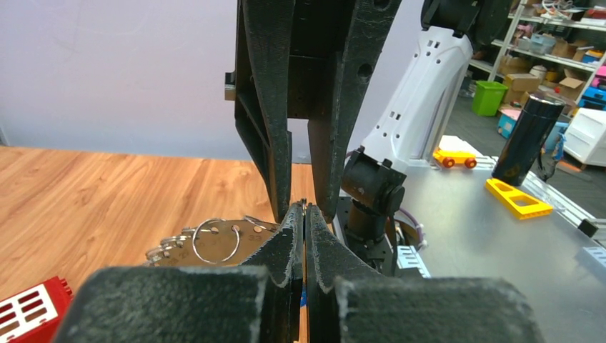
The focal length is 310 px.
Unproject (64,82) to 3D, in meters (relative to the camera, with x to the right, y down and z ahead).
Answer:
(-0.515, -0.194, 0.644)

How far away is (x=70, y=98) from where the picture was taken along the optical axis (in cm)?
66.1

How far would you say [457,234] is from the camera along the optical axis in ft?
1.834

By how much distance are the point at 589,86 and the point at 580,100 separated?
15.2cm

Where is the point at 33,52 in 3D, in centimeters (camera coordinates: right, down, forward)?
(-54.7, -24.3, 60.9)

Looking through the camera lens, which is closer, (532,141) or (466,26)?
(466,26)

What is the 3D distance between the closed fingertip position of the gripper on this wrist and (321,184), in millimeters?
25

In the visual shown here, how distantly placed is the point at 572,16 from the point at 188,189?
4.559 metres

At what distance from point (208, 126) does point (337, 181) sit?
0.630m

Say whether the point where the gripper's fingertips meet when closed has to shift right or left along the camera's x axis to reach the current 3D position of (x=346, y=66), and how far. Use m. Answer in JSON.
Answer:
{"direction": "right", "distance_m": 0.020}

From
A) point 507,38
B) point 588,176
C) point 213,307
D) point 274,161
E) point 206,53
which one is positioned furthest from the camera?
point 507,38

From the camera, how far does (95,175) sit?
1.922 ft

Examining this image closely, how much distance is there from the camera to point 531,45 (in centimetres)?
365.3

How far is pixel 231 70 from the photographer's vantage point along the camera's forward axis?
2.189ft

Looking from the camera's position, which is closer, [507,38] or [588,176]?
[588,176]

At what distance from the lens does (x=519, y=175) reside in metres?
0.717

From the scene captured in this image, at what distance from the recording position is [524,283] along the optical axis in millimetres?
475

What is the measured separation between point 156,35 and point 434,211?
2.167 feet

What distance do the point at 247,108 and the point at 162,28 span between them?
1.866 feet

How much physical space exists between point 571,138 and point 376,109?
3273 millimetres

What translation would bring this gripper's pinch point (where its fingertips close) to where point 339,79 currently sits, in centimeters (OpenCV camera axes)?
(1.7, -6.4, 0.4)

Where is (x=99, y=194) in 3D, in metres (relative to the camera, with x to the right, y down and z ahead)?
(-0.367, 0.036, 0.538)

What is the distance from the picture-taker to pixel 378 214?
0.466 metres

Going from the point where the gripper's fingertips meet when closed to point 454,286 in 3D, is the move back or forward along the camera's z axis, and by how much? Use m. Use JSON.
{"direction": "back", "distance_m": 0.116}

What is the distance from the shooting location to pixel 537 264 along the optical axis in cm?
51.7

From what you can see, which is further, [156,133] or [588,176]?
[588,176]

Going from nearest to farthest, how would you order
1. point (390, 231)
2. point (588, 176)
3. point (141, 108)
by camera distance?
point (390, 231), point (141, 108), point (588, 176)
